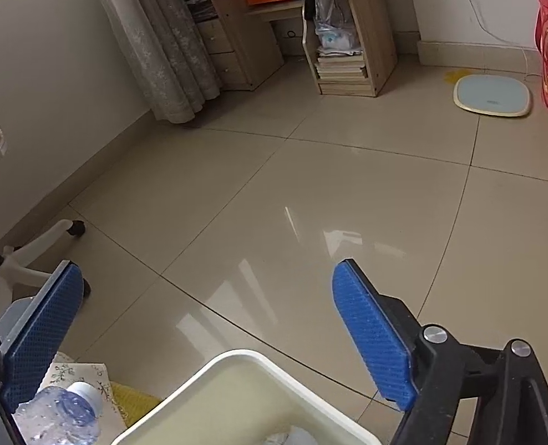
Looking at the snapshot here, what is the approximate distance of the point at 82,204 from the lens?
4.002 ft

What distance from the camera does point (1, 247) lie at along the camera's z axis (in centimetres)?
109.6

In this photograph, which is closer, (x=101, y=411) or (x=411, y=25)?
(x=101, y=411)

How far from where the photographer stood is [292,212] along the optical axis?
2.852ft

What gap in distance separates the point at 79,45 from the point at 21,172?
1.960 ft

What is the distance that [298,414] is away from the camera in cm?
41.9

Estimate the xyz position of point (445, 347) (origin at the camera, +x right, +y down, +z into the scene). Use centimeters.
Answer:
(4.4, 3.2, 7.5)

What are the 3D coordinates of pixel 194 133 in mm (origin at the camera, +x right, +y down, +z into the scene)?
(-320, -358, 1329)

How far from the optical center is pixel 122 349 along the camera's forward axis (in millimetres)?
703

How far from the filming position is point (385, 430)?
1.521 feet

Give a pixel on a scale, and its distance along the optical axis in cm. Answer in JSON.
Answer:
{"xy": [493, 94], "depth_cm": 88.4}

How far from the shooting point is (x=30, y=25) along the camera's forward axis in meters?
0.92

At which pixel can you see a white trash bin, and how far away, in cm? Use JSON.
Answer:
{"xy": [155, 422], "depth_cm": 31.2}

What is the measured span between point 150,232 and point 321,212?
0.51m

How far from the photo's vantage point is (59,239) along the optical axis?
42.70 inches

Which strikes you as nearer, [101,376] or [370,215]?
[101,376]

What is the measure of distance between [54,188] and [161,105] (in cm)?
59.1

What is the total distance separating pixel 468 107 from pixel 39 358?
1.11 m
